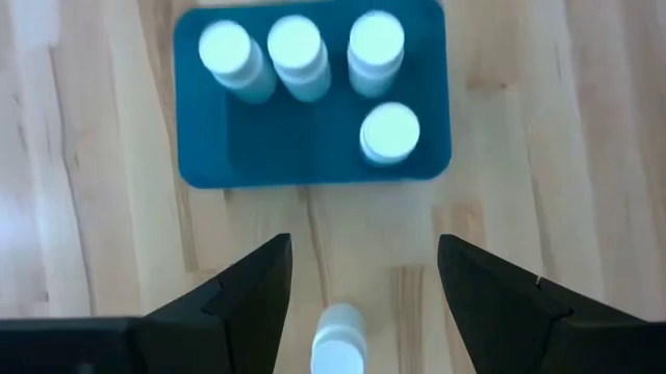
Going sideways from the left border of the picture to the small white pill bottle seen at (x=230, y=51), would the path cross the white bottle cap seen at (x=338, y=344)'s horizontal position?
Answer: No
If the photo is trimmed a little at a time from the bottom, which of the white bottle cap seen at (x=338, y=344) or the small white pill bottle seen at (x=230, y=51) gets cut off first?
Answer: The white bottle cap
Suppose the robot picks up the white bottle cap seen at (x=338, y=344), then the small white pill bottle seen at (x=230, y=51). Which way does its hand move between the picks, right or left?
Answer: Left
